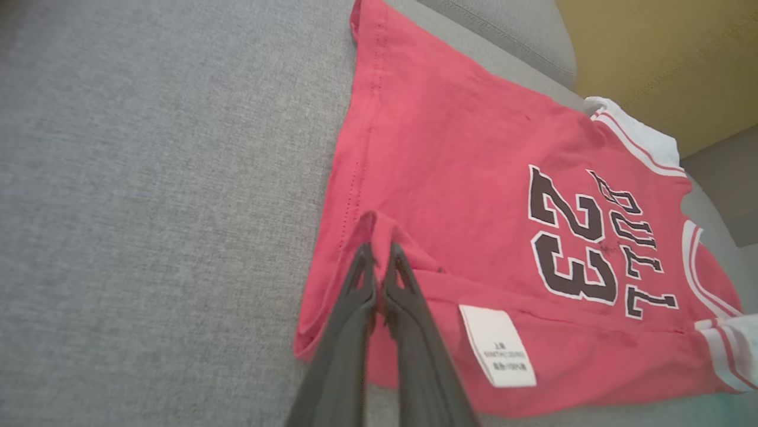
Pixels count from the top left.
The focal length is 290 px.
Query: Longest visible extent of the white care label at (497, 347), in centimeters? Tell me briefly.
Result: 3.4 cm end to end.
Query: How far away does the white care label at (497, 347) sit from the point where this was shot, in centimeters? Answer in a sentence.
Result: Its depth is about 11.0 cm.
